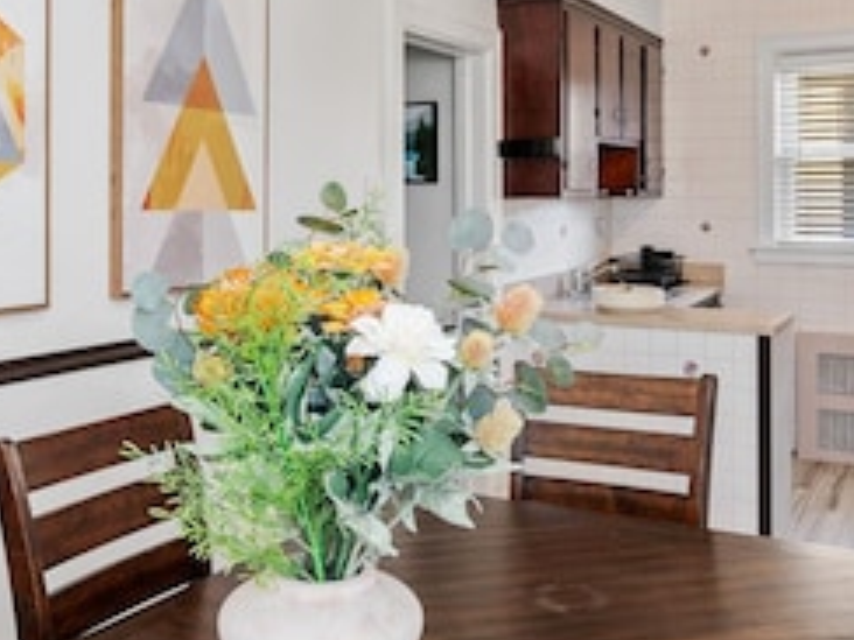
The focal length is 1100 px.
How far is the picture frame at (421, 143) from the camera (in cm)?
470.3
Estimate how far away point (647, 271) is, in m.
5.680
